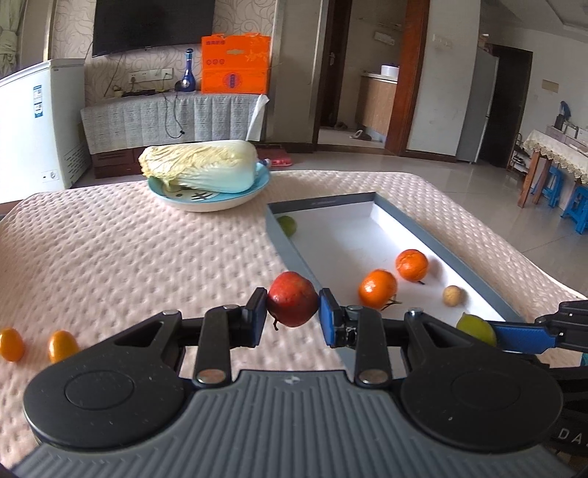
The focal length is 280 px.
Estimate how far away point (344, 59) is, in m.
2.97
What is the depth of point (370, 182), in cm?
55.5
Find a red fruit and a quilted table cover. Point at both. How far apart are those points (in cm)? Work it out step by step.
Red fruit: pixel (293, 299), depth ≈ 13.9 cm
Quilted table cover: pixel (92, 261), depth ≈ 27.1 cm
Gap across the image ≈ 24.7 cm
Depth gap = 27.1 − 13.9 = 13.2 cm
Straight-line distance = √(gap across the image² + depth gap²) = √(24.7² + 13.2²) = 28.0 cm
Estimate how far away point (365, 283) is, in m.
0.25
